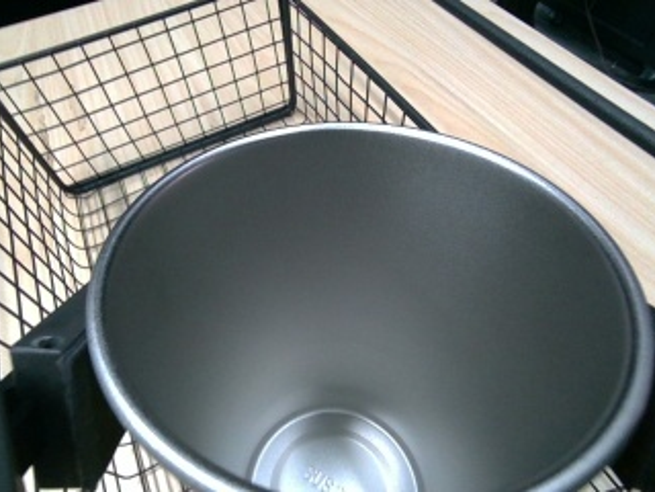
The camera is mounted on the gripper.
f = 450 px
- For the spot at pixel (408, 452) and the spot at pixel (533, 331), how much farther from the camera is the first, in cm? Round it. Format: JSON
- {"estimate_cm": 3}
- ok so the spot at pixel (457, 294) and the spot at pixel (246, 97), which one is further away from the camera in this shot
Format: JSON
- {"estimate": "spot at pixel (246, 97)"}
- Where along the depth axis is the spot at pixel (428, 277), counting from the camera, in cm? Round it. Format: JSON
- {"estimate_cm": 10}
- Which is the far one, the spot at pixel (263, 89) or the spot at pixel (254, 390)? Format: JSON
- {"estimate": "spot at pixel (263, 89)"}
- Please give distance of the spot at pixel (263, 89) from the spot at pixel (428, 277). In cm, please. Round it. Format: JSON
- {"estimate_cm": 23}
